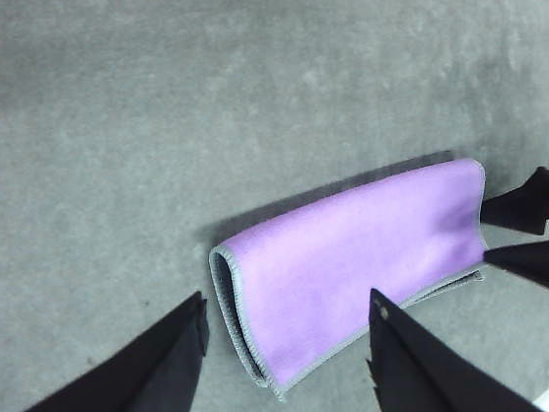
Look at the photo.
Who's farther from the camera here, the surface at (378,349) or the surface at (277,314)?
The surface at (277,314)

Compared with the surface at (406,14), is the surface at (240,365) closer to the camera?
Yes

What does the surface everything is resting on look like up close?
Mottled and speckled

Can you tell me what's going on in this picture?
A folded purple cloth with grey stitched edges lies on a mottled grey surface, with dark gripper fingers reaching in from the bottom and right edges.

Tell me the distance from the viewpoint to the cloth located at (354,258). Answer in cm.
34.0cm

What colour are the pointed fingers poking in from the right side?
Black

